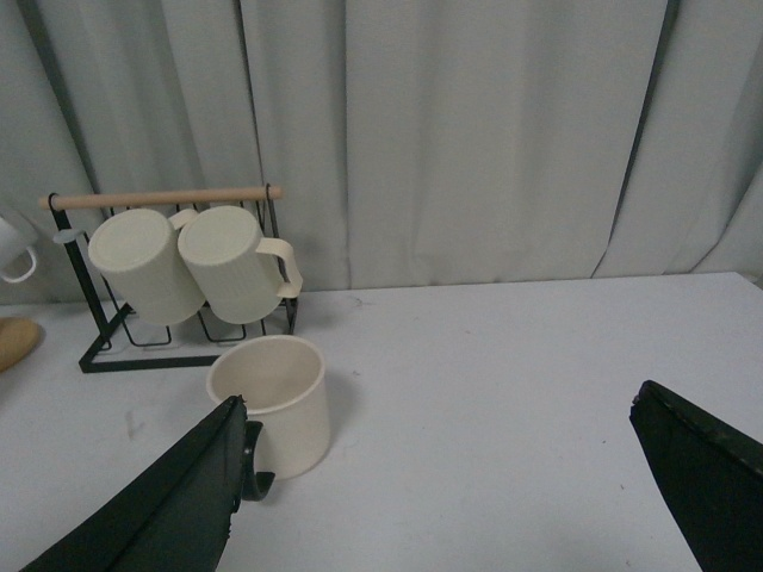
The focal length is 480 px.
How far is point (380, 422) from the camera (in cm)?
44.3
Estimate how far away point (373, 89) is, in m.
0.479
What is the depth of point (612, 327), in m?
0.567
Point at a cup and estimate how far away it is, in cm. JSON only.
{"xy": [277, 372], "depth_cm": 43.5}
